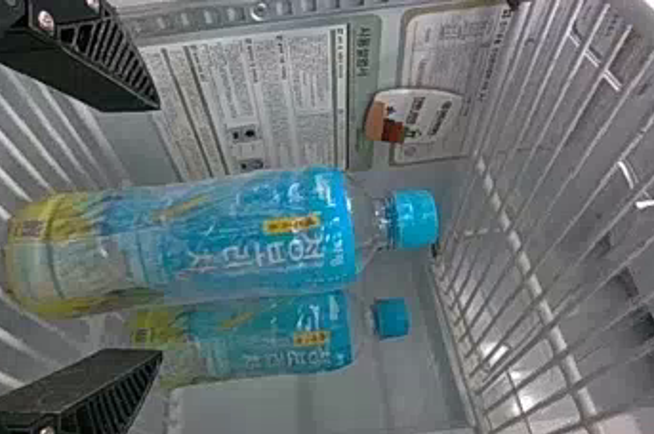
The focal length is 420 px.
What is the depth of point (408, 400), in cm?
40.7
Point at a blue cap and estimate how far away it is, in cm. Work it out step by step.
Location: (389, 311)
Edges: (390, 299), (390, 337)
Apparent size = 337 − 299 = 38 px
Real size ≈ 2.7 cm
Distance = focal length × real size / apparent size = 420 × 2.7 / 38 = 29.8 cm
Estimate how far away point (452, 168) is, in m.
0.37
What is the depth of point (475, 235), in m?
0.35
